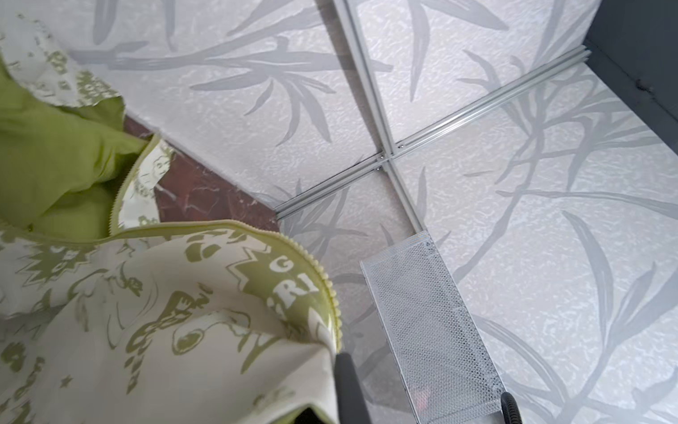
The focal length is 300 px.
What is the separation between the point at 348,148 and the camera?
0.833 metres

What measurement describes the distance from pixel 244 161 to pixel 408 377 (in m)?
0.586

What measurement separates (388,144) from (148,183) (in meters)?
0.589

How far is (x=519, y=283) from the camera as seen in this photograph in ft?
2.344

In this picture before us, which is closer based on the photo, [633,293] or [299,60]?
[299,60]

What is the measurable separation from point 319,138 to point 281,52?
0.253m

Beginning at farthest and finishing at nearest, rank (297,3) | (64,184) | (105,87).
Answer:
1. (297,3)
2. (105,87)
3. (64,184)

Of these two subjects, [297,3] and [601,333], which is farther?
[601,333]

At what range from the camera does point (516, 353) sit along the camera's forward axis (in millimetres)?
679

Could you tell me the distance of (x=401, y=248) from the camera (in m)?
0.794

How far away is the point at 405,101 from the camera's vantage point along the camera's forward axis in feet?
2.454

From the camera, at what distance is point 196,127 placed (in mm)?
591

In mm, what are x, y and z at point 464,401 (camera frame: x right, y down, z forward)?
(266, 373, 660)

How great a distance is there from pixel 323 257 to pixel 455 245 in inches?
14.30

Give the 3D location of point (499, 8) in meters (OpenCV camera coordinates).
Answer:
(0.328, -0.391, 0.603)

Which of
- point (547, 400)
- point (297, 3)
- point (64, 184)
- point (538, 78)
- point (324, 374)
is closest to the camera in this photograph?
point (324, 374)

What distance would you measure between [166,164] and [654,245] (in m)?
0.957

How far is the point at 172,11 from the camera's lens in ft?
1.356

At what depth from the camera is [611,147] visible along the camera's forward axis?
2.392 ft

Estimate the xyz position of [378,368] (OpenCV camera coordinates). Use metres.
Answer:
(0.097, 0.357, 0.754)

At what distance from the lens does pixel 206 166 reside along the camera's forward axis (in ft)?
2.144

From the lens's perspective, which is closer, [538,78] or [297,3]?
[297,3]

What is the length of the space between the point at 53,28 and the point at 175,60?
0.473 feet
